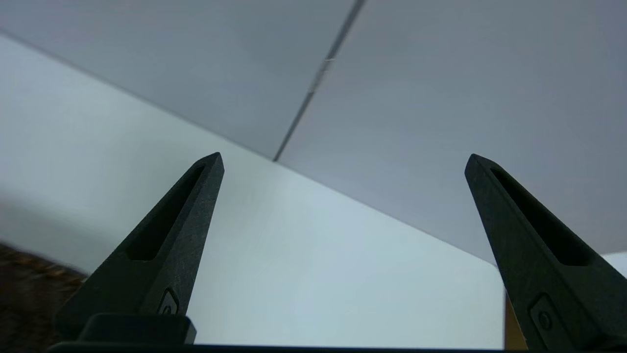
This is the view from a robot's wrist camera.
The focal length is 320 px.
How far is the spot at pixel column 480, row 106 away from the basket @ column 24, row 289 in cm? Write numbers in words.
forty-two centimetres

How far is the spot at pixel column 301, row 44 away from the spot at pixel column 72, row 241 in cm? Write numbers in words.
thirty-one centimetres

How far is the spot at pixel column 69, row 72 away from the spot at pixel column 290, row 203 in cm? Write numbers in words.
thirty-four centimetres

